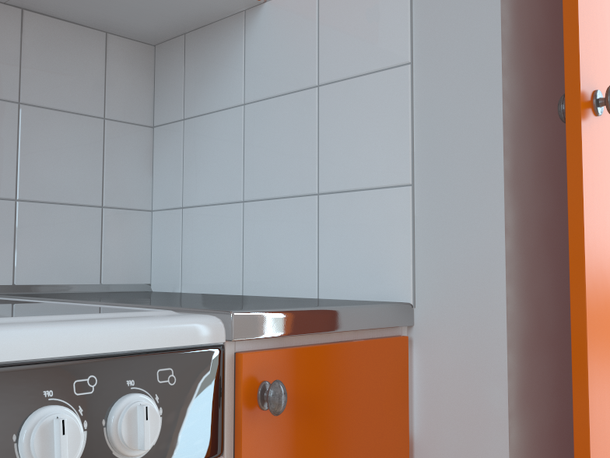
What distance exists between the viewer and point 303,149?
1.20 metres

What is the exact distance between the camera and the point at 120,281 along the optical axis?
1434 mm

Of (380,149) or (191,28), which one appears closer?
(380,149)

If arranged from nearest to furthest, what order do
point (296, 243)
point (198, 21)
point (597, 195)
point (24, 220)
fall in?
point (597, 195)
point (296, 243)
point (24, 220)
point (198, 21)

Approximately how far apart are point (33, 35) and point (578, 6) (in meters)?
0.97

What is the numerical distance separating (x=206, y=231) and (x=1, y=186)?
1.30ft

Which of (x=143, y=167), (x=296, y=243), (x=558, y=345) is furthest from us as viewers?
(x=143, y=167)

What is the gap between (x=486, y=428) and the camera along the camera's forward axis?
3.14ft

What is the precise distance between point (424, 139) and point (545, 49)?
24 cm

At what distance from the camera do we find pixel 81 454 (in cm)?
61

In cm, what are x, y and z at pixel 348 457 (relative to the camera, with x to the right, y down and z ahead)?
(6, 30, 91)

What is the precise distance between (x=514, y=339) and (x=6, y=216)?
0.91 meters

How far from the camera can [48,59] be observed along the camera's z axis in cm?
133

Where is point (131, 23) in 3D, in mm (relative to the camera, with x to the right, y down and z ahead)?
(-354, -420, 1387)

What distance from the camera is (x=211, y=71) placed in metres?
1.38

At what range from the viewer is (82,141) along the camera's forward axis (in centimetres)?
138

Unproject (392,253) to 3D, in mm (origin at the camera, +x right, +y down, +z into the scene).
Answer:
(133, 37, 1066)

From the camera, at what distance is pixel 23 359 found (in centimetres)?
59

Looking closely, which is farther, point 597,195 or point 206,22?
point 206,22

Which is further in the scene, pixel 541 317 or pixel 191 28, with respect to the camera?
pixel 191 28

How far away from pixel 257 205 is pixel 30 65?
522 mm

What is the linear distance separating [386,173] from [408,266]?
0.49 feet

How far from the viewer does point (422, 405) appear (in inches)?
40.3
